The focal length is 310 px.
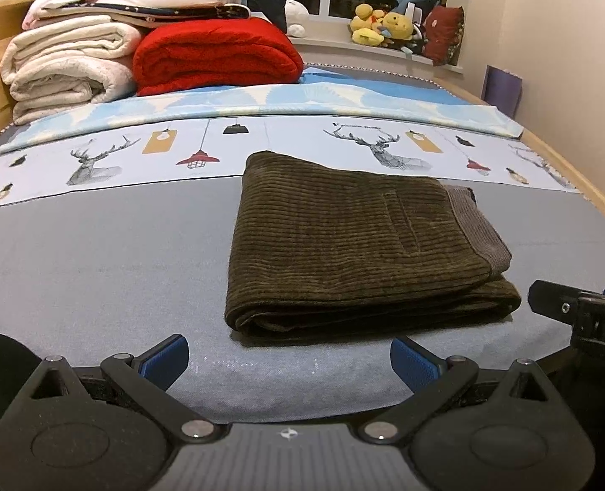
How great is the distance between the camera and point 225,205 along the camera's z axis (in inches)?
17.14

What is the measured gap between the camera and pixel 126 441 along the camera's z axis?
0.047 meters

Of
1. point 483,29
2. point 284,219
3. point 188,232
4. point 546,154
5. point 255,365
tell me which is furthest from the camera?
point 483,29

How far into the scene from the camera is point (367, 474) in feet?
0.148

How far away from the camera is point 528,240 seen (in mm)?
441

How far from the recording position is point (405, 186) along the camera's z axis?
37.3 centimetres

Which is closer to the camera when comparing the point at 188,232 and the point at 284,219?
the point at 284,219

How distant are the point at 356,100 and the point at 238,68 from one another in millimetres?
396

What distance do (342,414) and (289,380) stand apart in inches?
2.13

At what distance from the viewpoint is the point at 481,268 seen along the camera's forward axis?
0.279 m

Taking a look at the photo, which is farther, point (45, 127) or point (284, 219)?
point (45, 127)

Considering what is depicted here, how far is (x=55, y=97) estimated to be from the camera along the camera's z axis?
0.755m

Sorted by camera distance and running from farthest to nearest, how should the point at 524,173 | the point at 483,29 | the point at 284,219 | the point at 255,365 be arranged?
the point at 483,29 → the point at 524,173 → the point at 284,219 → the point at 255,365

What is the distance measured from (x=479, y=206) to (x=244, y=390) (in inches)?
19.65

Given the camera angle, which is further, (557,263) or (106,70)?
(106,70)

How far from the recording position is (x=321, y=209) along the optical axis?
0.349 m

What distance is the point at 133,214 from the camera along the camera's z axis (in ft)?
1.326

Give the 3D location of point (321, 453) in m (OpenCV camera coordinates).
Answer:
(0.004, 0.041, 0.051)

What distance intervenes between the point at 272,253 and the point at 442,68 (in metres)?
1.670

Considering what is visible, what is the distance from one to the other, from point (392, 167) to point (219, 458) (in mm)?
588

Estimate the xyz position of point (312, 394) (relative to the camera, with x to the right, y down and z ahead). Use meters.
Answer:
(0.009, 0.125, 0.240)

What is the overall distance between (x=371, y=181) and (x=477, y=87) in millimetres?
1546

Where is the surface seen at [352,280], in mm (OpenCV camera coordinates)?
(44, 30, 271)
